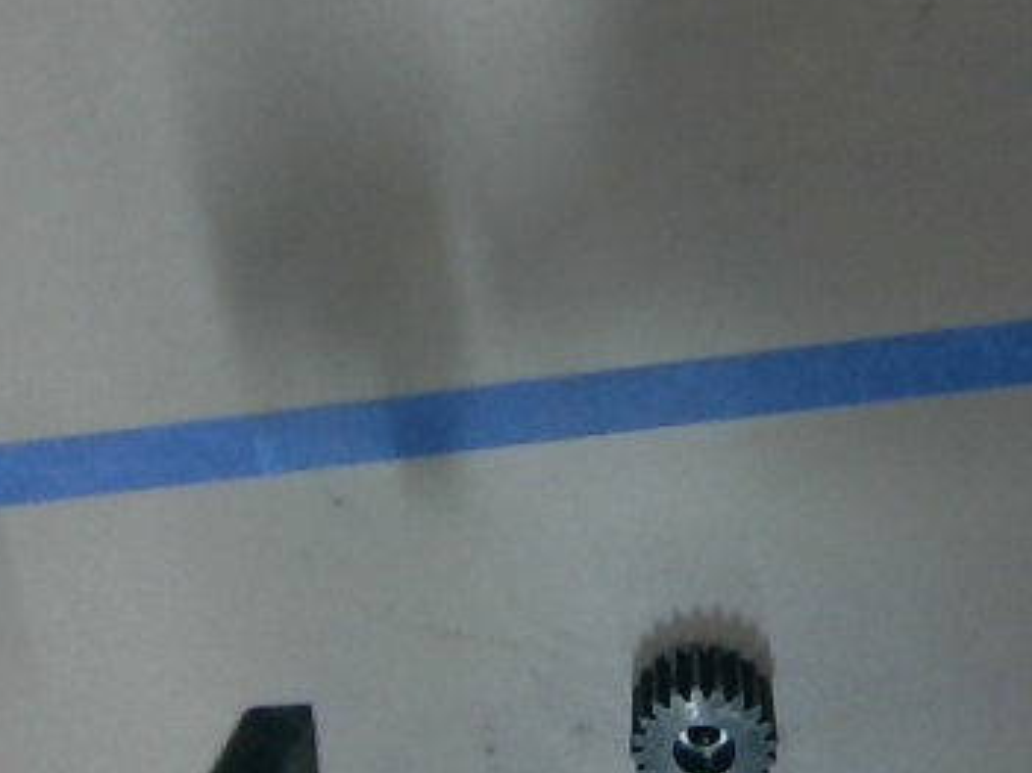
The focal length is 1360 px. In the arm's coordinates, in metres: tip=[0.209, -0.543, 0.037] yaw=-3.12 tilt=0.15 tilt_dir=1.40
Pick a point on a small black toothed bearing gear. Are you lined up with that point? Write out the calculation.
Small black toothed bearing gear: pixel (701, 698)
Spot straight below the gripper: (713, 555)
Offset right in the picture ≈ -0.001 m
Offset up in the picture ≈ -0.019 m
Picture right, in the arm's axes = (cos(yaw), sin(yaw)) = (cos(-3.12), sin(-3.12)) = (-1.000, -0.022)
Picture up, in the arm's axes = (-sin(yaw), cos(yaw)) = (0.022, -1.000)
Move = offset right · picture right + offset up · picture up = -0.001 · (-1.000, -0.022) + (-0.019) · (0.022, -1.000) = (0.001, 0.019) m
Goal = tip + move = (0.209, -0.543) + (0.001, 0.019) = (0.210, -0.524) m
Distance to move = √(0.001² + 0.019²) = 0.019 m
Lined up (within 0.02 m)? 0.019 < 0.02, so yes
